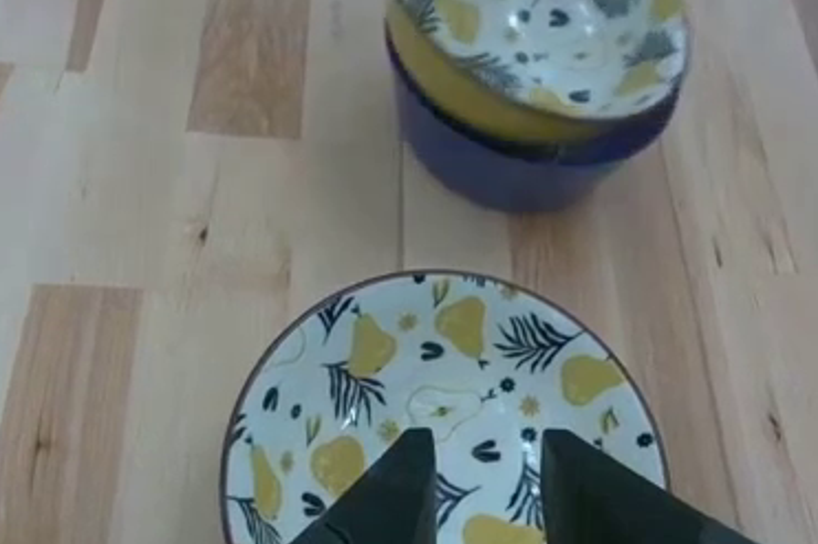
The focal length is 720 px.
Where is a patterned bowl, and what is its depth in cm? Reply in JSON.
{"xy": [536, 20], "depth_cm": 28.0}
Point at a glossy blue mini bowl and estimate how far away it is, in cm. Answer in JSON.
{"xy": [521, 179], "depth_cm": 27.3}
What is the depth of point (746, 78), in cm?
36.5
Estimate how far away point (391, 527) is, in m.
0.073
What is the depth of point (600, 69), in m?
0.271
